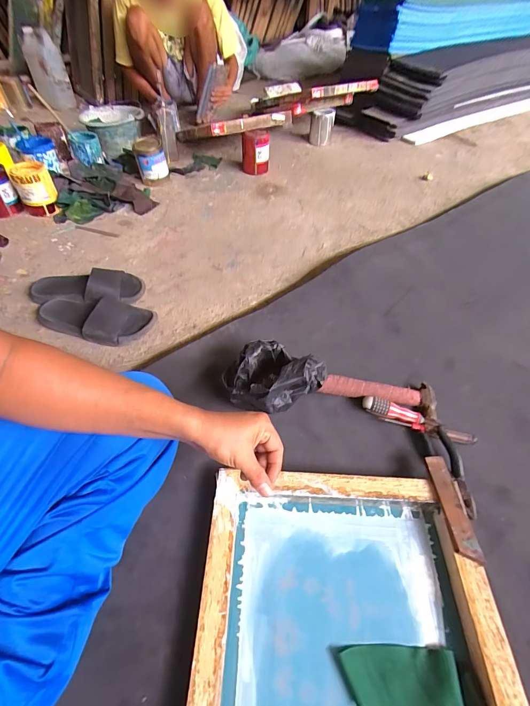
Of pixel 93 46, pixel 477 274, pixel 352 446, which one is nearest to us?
pixel 352 446

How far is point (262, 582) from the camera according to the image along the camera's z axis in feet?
1.582

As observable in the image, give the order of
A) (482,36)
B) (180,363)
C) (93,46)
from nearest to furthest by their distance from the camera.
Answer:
(180,363), (482,36), (93,46)

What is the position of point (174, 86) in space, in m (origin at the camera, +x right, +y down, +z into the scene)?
(-0.400, -1.183, 1.509)

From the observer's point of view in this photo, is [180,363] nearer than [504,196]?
Yes

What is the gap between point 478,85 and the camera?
54.18 inches

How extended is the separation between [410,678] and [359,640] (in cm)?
6.5

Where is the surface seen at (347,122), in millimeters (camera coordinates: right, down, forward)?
(366, -1025, 1507)

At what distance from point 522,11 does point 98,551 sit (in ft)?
6.913

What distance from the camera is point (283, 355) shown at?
662 millimetres

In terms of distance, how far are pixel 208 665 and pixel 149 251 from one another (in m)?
0.951

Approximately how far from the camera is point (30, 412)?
0.371m

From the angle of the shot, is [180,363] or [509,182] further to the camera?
[509,182]

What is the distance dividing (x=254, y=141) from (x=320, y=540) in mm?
1319

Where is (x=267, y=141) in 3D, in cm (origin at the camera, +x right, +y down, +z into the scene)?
(1.1, -79.0, 126.9)

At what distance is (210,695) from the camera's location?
0.381 meters

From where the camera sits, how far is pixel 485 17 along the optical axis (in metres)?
1.199

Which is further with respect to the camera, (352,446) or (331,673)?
(352,446)

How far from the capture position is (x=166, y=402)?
42.3cm

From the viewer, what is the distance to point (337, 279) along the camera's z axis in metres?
0.877

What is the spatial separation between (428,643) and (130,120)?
1586mm

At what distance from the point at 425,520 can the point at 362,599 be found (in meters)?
0.154

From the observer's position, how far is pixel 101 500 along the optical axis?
1.441 feet
